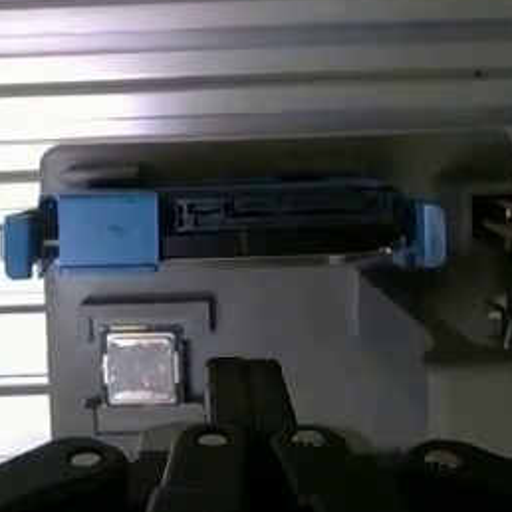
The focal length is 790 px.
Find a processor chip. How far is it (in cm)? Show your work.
Pixel: (139, 358)
Opposite edges: (102, 368), (179, 368)
Apparent size = 179 - 102 = 77 px
Actual size ≈ 3.4 cm
Distance = focal length × actual size / apparent size = 790 × 3.4 / 77 = 34.9 cm
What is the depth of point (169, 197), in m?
0.21
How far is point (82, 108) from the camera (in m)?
0.36
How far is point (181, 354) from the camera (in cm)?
35.2
